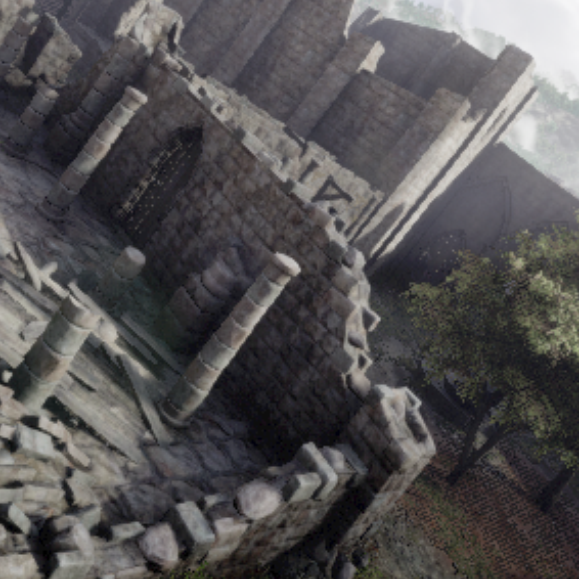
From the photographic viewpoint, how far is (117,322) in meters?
15.3

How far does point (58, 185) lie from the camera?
16.6 metres

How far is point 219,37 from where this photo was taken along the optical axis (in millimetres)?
32010

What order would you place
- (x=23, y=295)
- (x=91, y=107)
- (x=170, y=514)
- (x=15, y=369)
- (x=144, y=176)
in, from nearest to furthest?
(x=170, y=514)
(x=15, y=369)
(x=23, y=295)
(x=144, y=176)
(x=91, y=107)

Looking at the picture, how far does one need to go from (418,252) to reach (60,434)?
29691 mm

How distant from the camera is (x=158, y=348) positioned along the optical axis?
1513cm

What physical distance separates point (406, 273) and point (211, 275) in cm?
2393

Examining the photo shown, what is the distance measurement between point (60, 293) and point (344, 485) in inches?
269

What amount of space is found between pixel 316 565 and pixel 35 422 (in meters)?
6.29

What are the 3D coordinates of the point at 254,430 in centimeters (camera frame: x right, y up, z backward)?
(-75, -302, -1507)

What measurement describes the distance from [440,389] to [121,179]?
14657mm

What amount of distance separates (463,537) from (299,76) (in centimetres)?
2097

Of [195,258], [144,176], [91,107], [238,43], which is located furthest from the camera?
[238,43]

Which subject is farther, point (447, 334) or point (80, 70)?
point (80, 70)

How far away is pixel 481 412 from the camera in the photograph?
2036 cm

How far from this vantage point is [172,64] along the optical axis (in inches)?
773

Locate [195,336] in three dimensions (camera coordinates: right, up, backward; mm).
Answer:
(-2222, -1016, -15979)

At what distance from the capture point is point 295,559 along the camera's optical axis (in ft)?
43.4

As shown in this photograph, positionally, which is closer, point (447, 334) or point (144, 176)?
point (144, 176)

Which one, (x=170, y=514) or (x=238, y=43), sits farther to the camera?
(x=238, y=43)

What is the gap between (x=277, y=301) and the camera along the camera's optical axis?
1538 centimetres

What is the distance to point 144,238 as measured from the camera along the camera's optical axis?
1884 centimetres

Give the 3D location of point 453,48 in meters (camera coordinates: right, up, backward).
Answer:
(9.46, 14.03, -35.98)
